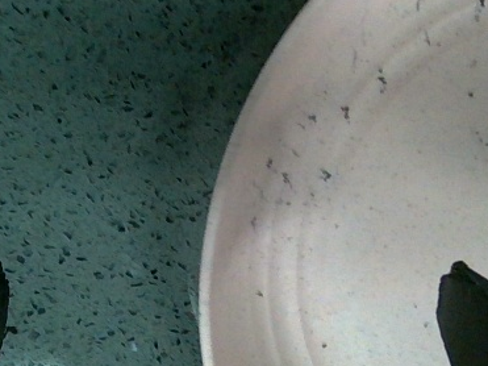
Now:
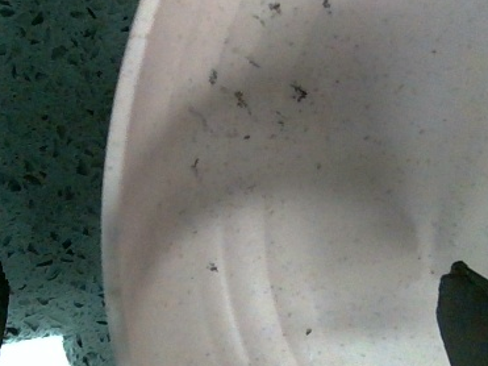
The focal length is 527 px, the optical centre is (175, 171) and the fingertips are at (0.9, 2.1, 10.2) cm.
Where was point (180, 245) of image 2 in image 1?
[240, 276]
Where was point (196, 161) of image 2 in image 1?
[254, 218]
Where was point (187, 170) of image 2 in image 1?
[248, 224]
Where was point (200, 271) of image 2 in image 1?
[251, 295]
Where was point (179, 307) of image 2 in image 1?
[237, 319]
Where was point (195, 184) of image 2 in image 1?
[252, 234]
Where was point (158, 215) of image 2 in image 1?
[227, 253]
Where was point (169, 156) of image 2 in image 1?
[238, 215]
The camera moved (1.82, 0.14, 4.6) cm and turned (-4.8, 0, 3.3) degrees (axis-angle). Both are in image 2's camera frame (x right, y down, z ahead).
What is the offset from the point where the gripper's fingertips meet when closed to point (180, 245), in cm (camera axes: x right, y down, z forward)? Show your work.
Same point in image 1: (240, 276)
Lens distortion: small
Without the rotation = (240, 276) rotated by (4.8, 0, -3.3) degrees = (244, 227)
Parallax in x = 244 - 180 = 64 px
Pixels from centre = 244 - 175 = 69 px
Depth = (focal length × move right - pixels from centre × move ahead) / parallax = (527 × 1.82 - 69 × 4.6) / 64 = (959.14 - 317.4) / 64 = 641.74 / 64 = 10.0 cm
Right of the camera = (x - centre x) × depth / focal length = (180 - 175) × 10.0 / 527 = 0.1 cm
Down from the camera = (y - centre y) × depth / focal length = (245 - 171) × 10.0 / 527 = 1.4 cm
From the fingertips = (right, down, depth) - fingertips = (0.1, 1.4, 10.0) - (0.9, 2.1, 10.2) = (-0.8, -0.7, -0.2) cm
Would closing now pinch that exact spot? yes
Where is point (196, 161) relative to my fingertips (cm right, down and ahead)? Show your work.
Same point in image 1: (254, 218)
Lens distortion: small
Without the rotation = (254, 218) rotated by (4.8, 0, -3.3) degrees = (255, 169)
Parallax in x = 255 - 196 = 59 px
Pixels from centre = 255 - 175 = 80 px
Depth = (focal length × move right - pixels from centre × move ahead) / parallax = (527 × 1.82 - 80 × 4.6) / 59 = (959.14 - 368) / 59 = 591.14 / 59 = 10.0 cm
Right of the camera = (x - centre x) × depth / focal length = (196 - 175) × 10.0 / 527 = 0.4 cm
Down from the camera = (y - centre y) × depth / focal length = (161 - 171) × 10.0 / 527 = -0.2 cm
From the fingertips = (right, down, depth) - fingertips = (0.4, -0.2, 10.0) - (0.9, 2.1, 10.2) = (-0.5, -2.3, -0.2) cm
Would closing now pinch that exact spot? no
